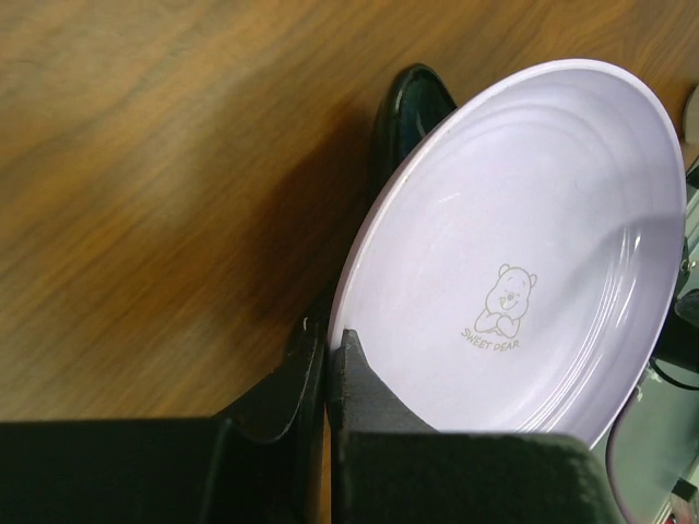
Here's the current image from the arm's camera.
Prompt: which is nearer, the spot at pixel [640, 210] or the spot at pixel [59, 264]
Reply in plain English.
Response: The closer one is the spot at pixel [59, 264].

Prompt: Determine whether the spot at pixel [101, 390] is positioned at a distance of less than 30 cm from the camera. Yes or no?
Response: yes

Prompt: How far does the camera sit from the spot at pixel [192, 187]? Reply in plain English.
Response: It's 16.6 cm away.

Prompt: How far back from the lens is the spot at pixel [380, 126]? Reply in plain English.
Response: 17.2 cm from the camera.

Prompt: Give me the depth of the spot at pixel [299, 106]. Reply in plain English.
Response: I'd estimate 18.3 cm.

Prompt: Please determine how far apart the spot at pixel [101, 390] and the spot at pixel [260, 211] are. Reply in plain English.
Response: About 9.5 cm apart.

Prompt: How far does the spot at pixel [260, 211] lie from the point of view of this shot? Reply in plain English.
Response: It's roughly 18.5 cm from the lens.

